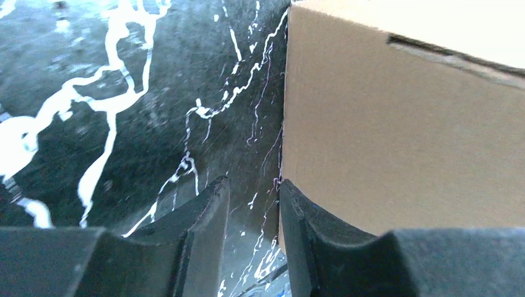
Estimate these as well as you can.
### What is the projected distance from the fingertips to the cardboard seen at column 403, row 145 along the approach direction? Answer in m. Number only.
0.012

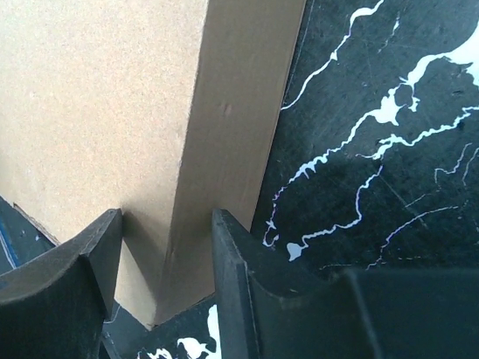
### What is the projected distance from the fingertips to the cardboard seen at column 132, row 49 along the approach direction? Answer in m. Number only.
0.036

